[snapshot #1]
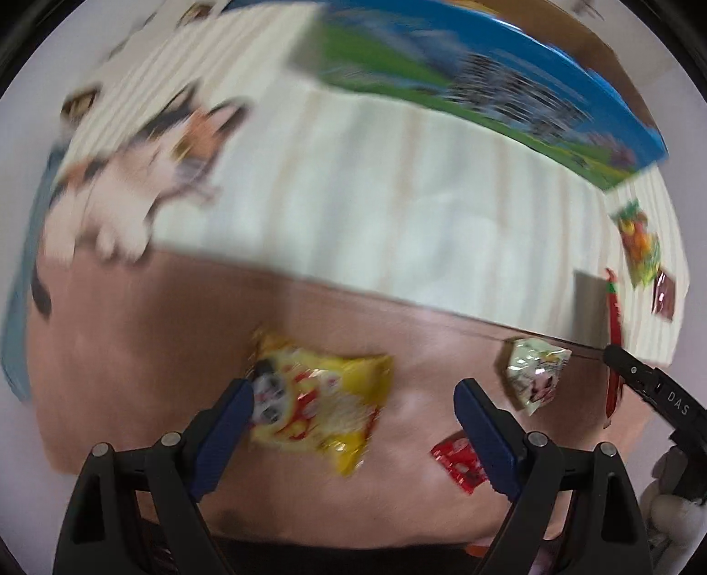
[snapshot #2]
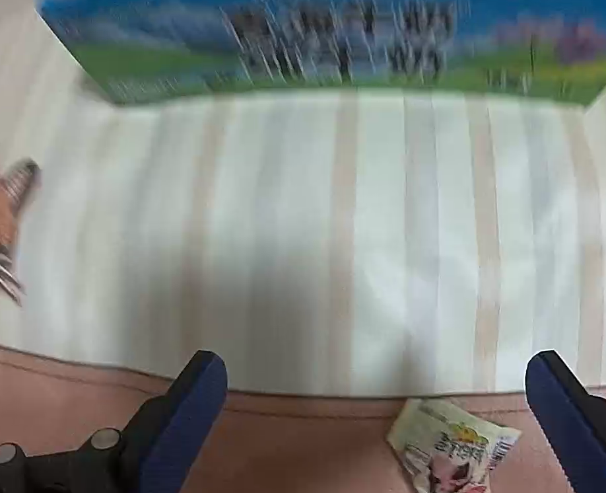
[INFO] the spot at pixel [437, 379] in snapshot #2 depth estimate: 19.1 centimeters.
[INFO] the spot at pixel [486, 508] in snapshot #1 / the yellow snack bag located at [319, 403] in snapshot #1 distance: 19.8 centimeters.
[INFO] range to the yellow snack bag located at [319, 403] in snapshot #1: 17.2 centimeters.
